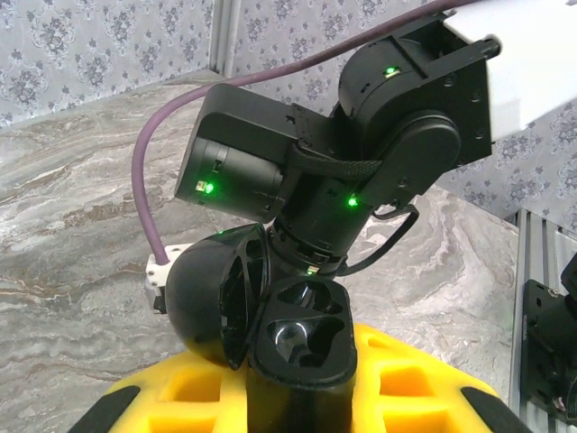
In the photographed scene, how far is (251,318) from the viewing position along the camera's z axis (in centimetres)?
7.8

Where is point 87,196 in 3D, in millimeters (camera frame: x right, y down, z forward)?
(-254, -26, 433)

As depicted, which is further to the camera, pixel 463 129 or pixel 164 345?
pixel 164 345

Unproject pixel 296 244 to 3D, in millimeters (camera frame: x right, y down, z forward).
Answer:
(2, 18, 234)

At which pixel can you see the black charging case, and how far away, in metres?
[302,347], 0.070 metres

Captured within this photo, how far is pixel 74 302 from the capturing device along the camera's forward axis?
0.334 m

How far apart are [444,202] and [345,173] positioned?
0.497 metres

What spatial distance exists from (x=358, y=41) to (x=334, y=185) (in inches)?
3.69

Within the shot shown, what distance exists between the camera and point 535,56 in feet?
0.529

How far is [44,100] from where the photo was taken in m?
0.543

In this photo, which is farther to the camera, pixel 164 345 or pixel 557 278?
pixel 557 278

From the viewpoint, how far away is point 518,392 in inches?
15.03

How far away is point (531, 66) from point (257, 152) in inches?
5.43

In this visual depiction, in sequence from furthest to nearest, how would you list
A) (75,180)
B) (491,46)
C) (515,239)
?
(515,239) → (75,180) → (491,46)

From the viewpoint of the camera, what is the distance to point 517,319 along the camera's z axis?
46.0cm

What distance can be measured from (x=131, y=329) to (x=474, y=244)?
0.498 meters

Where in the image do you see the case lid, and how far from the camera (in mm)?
(212, 302), 59 mm

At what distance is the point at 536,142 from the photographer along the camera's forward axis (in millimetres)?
614

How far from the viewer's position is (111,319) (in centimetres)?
33.1
